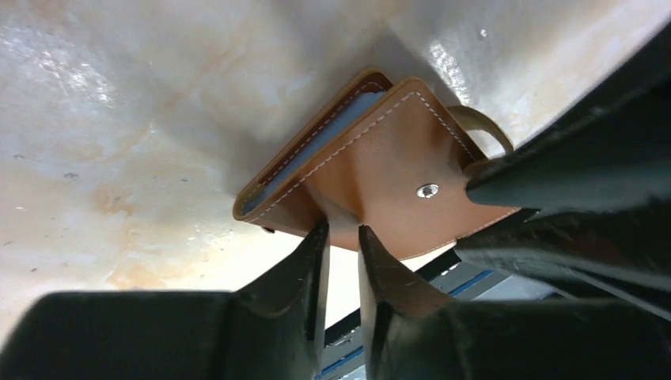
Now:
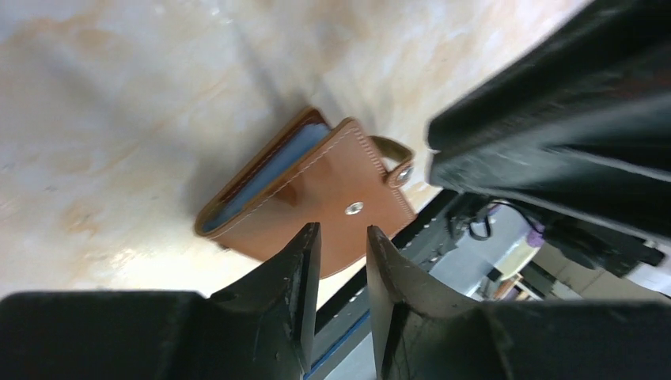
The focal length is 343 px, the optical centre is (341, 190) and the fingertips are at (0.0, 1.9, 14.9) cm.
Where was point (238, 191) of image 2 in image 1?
[279, 172]
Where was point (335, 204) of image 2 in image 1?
[400, 186]
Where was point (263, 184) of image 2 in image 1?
[298, 166]
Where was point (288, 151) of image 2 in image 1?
[334, 127]
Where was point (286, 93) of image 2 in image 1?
[336, 50]
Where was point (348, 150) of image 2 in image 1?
[409, 121]
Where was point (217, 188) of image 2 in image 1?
[257, 169]
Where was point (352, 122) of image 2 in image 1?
[413, 83]
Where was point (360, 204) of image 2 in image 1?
[434, 187]
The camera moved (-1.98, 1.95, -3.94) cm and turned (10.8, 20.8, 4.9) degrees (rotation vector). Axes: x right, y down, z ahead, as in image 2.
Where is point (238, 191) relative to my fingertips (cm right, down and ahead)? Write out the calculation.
Same point in image 1: (279, 172)
Lens distortion: small
Corrected for the turn = (279, 172) rotated by (-10.8, -20.8, -4.9) degrees = (134, 252)
Parallax in x = 134 - 238 = -104 px
Pixels from centre = 134 - 341 = -207 px
Depth = (focal length * move right - pixels from centre * move ahead) / parallax = (343 * (-1.98) - (-207) * (-3.94)) / (-104) = (-679.14 - 815.58) / (-104) = -1494.72 / (-104) = 14.4 cm
Right of the camera = (x - centre x) * depth / focal length = (238 - 341) * 14.4 / 343 = -4.3 cm
Down from the camera = (y - centre y) * depth / focal length = (191 - 190) * 14.4 / 343 = 0.0 cm
From the fingertips = (right, down, depth) - fingertips = (-4.3, 0.0, 14.4) - (0.0, 1.9, 14.9) = (-4.3, -1.9, -0.5) cm
If I closed now, would that point be between the fingertips? maybe
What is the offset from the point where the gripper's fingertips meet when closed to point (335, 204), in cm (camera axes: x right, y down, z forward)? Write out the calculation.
Same point in image 1: (400, 186)
Lens distortion: small
Corrected for the turn = (400, 186) rotated by (-10.8, -20.8, -4.9) degrees = (276, 252)
Parallax in x = 276 - 335 = -59 px
Pixels from centre = 276 - 341 = -65 px
Depth = (focal length * move right - pixels from centre * move ahead) / parallax = (343 * (-1.98) - (-65) * (-3.94)) / (-59) = (-679.14 - 256.1) / (-59) = -935.24 / (-59) = 15.9 cm
Right of the camera = (x - centre x) * depth / focal length = (335 - 341) * 15.9 / 343 = -0.3 cm
Down from the camera = (y - centre y) * depth / focal length = (204 - 190) * 15.9 / 343 = 0.6 cm
From the fingertips = (right, down, depth) - fingertips = (-0.3, 0.6, 15.9) - (0.0, 1.9, 14.9) = (-0.3, -1.3, 1.0) cm
If I closed now, would that point be between the fingertips? no
